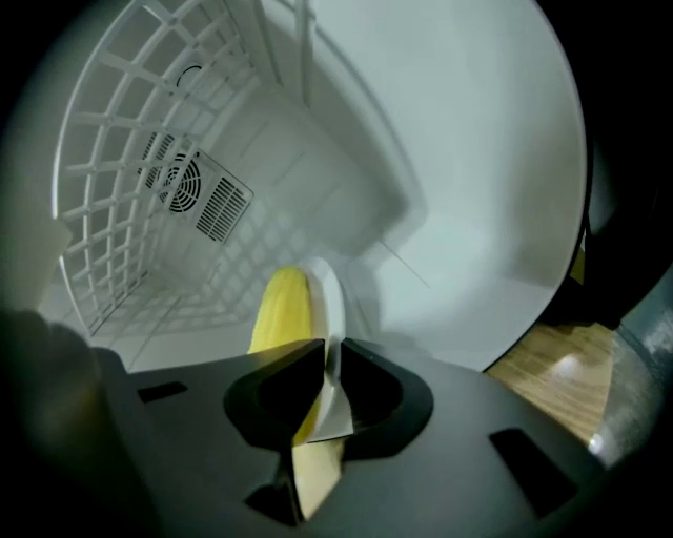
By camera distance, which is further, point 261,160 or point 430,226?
point 261,160

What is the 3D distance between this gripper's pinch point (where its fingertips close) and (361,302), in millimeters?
57

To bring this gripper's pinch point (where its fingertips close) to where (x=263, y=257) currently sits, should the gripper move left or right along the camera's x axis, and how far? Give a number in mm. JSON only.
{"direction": "left", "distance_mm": 105}

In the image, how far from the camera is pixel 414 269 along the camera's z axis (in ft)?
0.407

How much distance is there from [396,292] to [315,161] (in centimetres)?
17.5

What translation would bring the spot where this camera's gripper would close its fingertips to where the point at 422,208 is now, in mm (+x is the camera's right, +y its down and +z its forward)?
(91, -110, 36)

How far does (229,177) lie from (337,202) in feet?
0.478

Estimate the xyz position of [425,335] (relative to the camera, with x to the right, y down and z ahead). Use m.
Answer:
(0.056, 0.045, 0.089)

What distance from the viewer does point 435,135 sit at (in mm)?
62

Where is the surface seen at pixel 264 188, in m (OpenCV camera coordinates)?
(-0.094, -0.099, 0.181)

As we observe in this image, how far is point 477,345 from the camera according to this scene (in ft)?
0.206

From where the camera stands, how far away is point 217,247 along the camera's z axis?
0.206 m

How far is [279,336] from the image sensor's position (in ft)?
0.379

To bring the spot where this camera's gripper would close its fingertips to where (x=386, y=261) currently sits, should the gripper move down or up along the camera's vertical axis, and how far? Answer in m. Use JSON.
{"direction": "up", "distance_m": 0.058}

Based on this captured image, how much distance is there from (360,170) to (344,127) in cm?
6.3

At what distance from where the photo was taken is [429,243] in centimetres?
12.5

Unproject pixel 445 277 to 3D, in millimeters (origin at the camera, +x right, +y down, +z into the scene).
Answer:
(76, 9, 99)

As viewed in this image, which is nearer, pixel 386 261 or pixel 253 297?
pixel 386 261

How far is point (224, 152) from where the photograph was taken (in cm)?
14.8

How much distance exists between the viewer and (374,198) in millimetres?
199

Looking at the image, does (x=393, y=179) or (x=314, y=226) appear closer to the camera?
(x=393, y=179)

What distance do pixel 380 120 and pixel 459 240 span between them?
0.103 meters

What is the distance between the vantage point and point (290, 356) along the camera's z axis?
7.7 centimetres

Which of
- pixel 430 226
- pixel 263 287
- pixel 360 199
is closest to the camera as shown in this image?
pixel 430 226

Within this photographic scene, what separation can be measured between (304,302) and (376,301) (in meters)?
0.063

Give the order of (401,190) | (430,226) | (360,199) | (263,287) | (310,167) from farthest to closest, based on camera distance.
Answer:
(263,287)
(360,199)
(310,167)
(401,190)
(430,226)

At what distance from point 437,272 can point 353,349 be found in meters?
0.080
